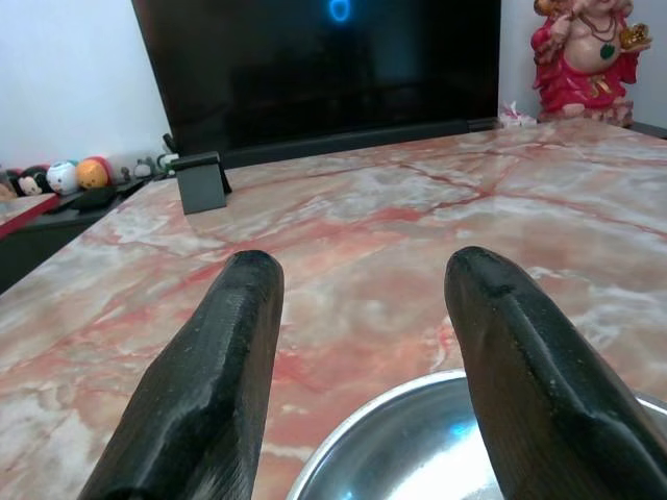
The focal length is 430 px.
Could you estimate how far the point at [205, 248] is from the camera? Use a full sentence.
Answer: Relative to the camera, the point at [205, 248] sits at a depth of 50.4 centimeters.
From this vantage point, how far off is the point at [186, 300]? Use a full sentence.
Answer: Looking through the camera, the point at [186, 300] is about 39.7 centimeters away.
Which has more distance from the camera: the point at [646, 254] or the point at [423, 155]? Use a full sentence.
Answer: Between the point at [423, 155] and the point at [646, 254], the object deeper in the scene is the point at [423, 155].
Which of the point at [328, 195] and the point at [177, 304] is the camera farther from? Use a full sentence.
Answer: Checking the point at [328, 195] against the point at [177, 304], the farther from the camera turns out to be the point at [328, 195].
how far away is the point at [631, 154] from the camera in this shot
Use a full sentence.
Answer: The camera is separated from the point at [631, 154] by 57.9 centimeters.
